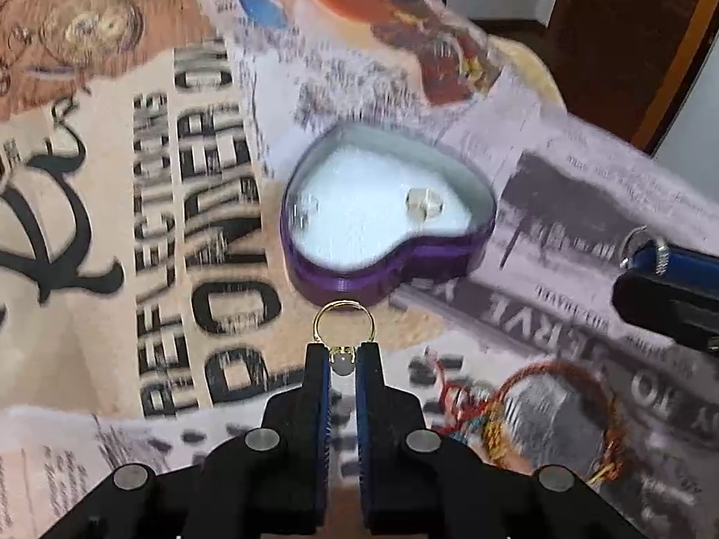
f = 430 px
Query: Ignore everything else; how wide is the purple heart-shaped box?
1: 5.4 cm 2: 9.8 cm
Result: 2
